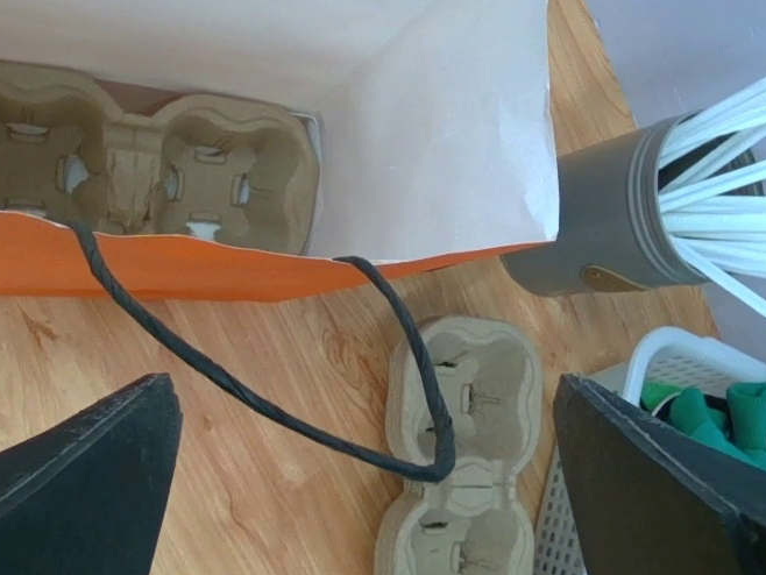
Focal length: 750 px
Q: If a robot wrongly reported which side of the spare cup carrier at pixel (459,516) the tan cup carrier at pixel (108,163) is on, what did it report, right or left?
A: Right
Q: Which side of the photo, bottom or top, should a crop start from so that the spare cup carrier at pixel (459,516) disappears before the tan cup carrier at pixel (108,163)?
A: Bottom
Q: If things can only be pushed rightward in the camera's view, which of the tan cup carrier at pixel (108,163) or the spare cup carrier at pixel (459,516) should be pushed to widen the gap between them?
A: The spare cup carrier
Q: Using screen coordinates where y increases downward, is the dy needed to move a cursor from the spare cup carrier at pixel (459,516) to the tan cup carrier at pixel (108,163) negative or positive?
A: Negative
